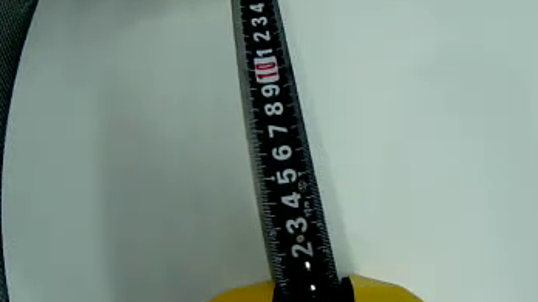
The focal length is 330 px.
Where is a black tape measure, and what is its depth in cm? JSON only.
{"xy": [296, 231], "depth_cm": 11.4}
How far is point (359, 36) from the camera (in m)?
0.161
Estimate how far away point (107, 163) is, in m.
0.145
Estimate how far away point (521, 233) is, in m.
0.123
